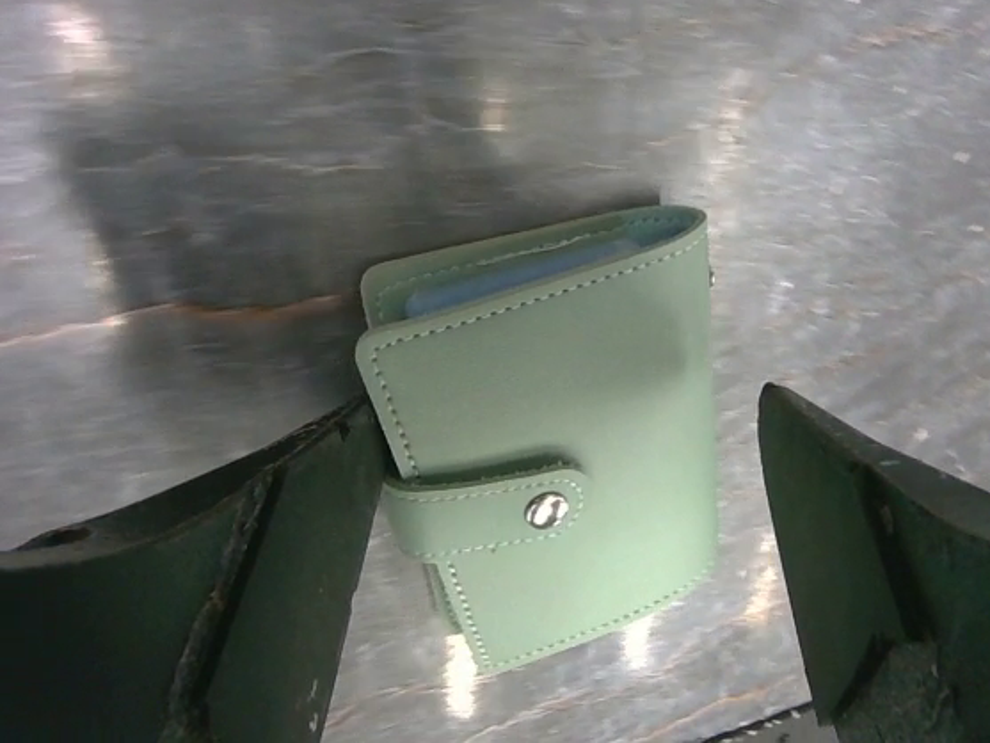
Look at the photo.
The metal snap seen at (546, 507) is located 2.1cm from the end effector's fingertips.
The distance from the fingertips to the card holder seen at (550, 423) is 0.9cm.
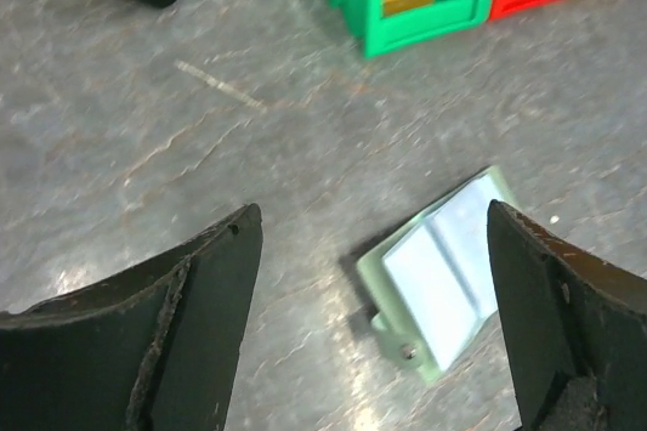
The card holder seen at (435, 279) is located 22.4cm from the end effector's fingertips.
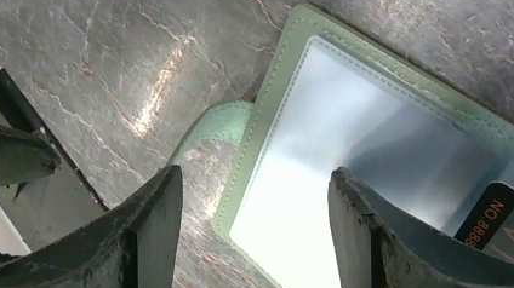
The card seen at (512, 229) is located 7.3cm from the end effector's fingertips.
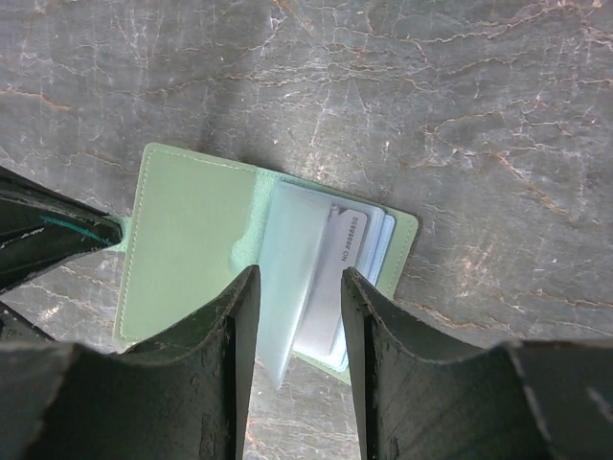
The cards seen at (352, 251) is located 6.8cm from the end effector's fingertips.
